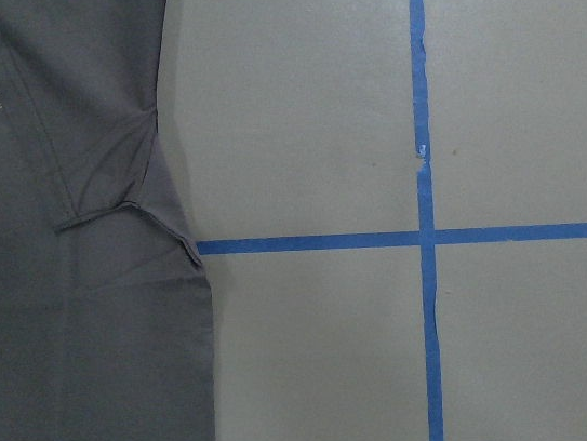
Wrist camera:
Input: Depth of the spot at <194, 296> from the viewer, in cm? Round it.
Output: 36
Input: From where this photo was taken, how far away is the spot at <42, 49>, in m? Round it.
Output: 0.37
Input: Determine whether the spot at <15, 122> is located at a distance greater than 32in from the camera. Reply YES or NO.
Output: NO
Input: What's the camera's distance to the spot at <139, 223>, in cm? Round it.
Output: 36
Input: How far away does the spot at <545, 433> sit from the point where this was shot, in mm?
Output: 334
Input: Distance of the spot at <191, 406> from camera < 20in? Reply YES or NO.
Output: YES
